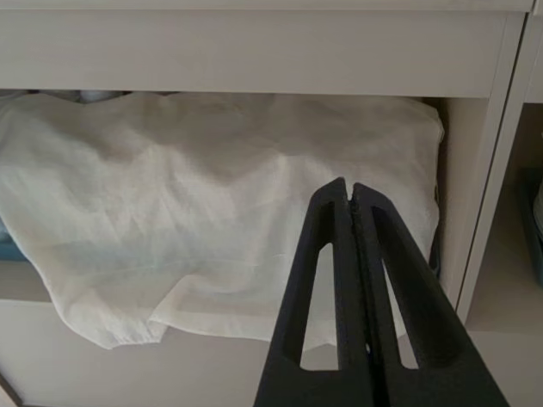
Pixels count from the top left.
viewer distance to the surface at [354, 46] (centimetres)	53.1
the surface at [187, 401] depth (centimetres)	105.5
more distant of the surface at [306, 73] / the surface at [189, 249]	surface at [189, 249]
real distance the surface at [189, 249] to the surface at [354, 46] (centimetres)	45.7
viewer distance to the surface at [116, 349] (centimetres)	96.7
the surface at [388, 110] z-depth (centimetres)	83.1
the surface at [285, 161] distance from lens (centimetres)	78.5
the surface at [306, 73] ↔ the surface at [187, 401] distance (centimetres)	73.2
